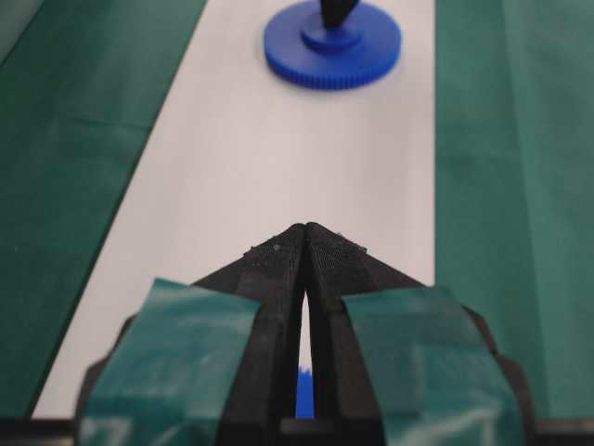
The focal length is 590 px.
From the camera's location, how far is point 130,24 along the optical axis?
0.50 meters

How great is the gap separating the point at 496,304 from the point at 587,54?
0.843 feet

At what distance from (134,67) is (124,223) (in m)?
0.16

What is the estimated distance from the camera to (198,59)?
46.2cm

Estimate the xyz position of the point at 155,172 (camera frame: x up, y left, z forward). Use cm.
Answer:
(3.1, 8.6, 38.7)

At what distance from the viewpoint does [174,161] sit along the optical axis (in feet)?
1.29

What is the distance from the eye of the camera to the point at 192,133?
0.41 meters

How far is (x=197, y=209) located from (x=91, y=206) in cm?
6.9

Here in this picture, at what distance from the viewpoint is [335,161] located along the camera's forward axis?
38.7 cm

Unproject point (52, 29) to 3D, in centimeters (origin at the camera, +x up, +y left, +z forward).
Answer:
(16.0, 19.8, 49.7)

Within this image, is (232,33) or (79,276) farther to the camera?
(232,33)

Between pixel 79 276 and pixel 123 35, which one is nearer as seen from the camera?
pixel 79 276

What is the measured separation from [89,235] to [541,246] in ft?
0.88

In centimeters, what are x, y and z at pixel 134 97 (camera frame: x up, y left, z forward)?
(9.0, 11.3, 43.7)

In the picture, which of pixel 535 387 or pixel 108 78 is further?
pixel 108 78

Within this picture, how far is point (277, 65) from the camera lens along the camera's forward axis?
0.43 metres

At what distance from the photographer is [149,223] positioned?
36.0 centimetres

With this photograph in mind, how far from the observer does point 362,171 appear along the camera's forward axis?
0.38 m

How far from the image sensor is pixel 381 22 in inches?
17.62

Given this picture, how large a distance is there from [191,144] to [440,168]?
0.17 meters

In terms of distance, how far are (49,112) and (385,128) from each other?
0.796 feet
